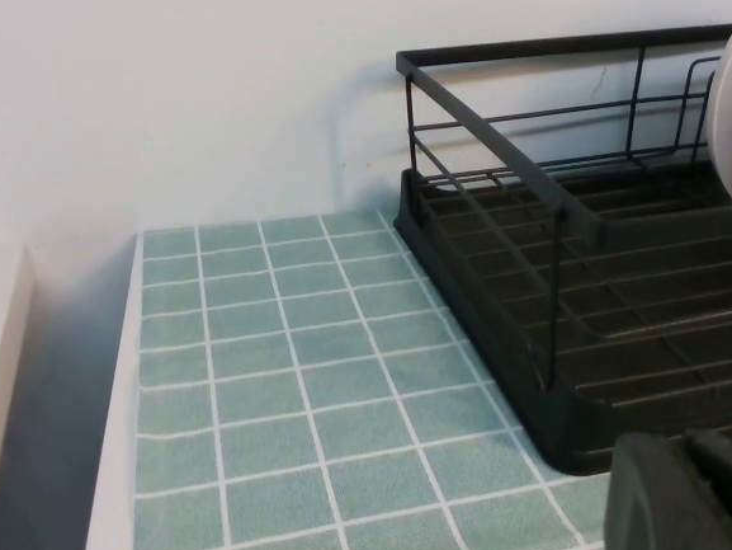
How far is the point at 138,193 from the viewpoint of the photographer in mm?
627

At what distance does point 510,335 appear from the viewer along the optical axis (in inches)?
16.61

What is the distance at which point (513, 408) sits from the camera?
411 millimetres

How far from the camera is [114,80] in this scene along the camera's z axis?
584 millimetres

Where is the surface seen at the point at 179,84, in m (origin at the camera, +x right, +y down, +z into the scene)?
(-0.141, -0.144, 0.592)

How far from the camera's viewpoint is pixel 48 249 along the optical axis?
63.7cm

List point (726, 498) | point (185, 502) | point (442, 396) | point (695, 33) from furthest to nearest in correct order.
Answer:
1. point (695, 33)
2. point (442, 396)
3. point (185, 502)
4. point (726, 498)

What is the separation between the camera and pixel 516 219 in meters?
0.605

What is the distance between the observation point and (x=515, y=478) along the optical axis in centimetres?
36.8

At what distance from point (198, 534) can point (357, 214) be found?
1.196 feet

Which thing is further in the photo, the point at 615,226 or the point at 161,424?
the point at 161,424

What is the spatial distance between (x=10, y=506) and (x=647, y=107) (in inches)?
27.19

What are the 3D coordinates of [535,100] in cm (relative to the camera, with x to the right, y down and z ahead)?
(14.2, -14.5, 64.6)

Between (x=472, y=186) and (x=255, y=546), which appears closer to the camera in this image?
(x=255, y=546)

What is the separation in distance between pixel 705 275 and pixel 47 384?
547mm

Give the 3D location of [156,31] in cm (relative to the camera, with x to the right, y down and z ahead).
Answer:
(-15.2, -17.7, 57.1)

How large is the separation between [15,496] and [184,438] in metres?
0.433

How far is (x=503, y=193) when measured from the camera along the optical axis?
0.651 metres

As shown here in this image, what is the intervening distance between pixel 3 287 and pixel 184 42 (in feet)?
0.740

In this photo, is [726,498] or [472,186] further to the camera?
[472,186]

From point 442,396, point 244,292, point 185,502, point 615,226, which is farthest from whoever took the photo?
point 244,292

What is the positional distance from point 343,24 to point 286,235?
0.551ft

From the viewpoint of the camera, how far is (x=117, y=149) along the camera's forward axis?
1.994ft
